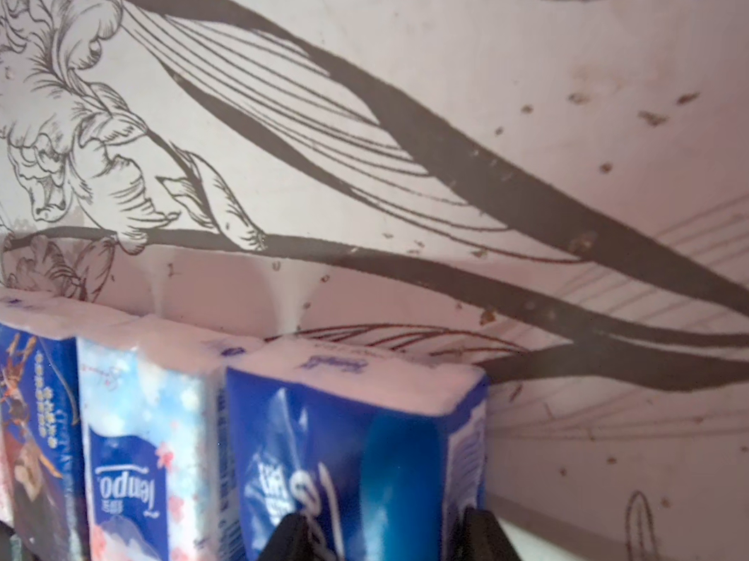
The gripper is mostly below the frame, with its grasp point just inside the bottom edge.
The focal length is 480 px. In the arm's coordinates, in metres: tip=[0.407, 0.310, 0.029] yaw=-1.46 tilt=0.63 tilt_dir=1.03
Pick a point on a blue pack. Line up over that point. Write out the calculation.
Blue pack: pixel (357, 429)
Spot straight below the gripper: (388, 540)
Offset right in the image ≈ 0.001 m
Offset up in the image ≈ 0.027 m
Image right, in the arm's axes = (cos(yaw), sin(yaw)) = (cos(-1.46), sin(-1.46)) = (0.111, -0.994)
Image up, in the arm's axes = (-sin(yaw), cos(yaw)) = (0.994, 0.111)
Move = offset right · image right + offset up · image up = 0.001 · (0.111, -0.994) + 0.027 · (0.994, 0.111) = (0.027, 0.002) m
Goal = tip + move = (0.407, 0.310) + (0.027, 0.002) = (0.434, 0.312) m
Distance to move = √(0.027² + 0.002²) = 0.027 m
Lined up before the move (within 0.02 m)? 0.027 ≥ 0.02, so no
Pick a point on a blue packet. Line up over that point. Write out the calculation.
Blue packet: pixel (37, 329)
Spot straight below the gripper: (388, 540)
Offset right in the image ≈ -0.113 m
Offset up in the image ≈ 0.030 m
Image right, in the arm's axes = (cos(yaw), sin(yaw)) = (cos(-1.46), sin(-1.46)) = (0.111, -0.994)
Image up, in the arm's axes = (-sin(yaw), cos(yaw)) = (0.994, 0.111)
Move = offset right · image right + offset up · image up = -0.113 · (0.111, -0.994) + 0.030 · (0.994, 0.111) = (0.017, 0.116) m
Goal = tip + move = (0.407, 0.310) + (0.017, 0.116) = (0.424, 0.426) m
Distance to move = √(0.017² + 0.116²) = 0.117 m
Lined up before the move (within 0.02 m)? 0.117 ≥ 0.02, so no
